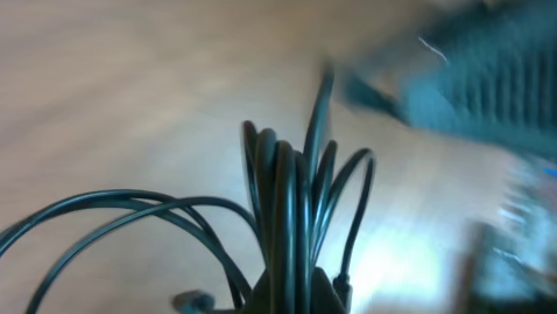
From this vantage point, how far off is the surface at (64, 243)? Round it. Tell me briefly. 25 cm or so.
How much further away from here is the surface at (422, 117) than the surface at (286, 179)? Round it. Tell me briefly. 3 cm, approximately.
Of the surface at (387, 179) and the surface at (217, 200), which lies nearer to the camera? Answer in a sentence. The nearer one is the surface at (217, 200).
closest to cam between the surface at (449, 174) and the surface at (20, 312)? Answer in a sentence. It looks like the surface at (20, 312) is nearer.
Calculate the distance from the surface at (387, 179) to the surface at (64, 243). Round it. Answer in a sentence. My estimate is 32 cm.
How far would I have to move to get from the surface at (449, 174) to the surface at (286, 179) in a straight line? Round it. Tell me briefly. 47 cm or so.
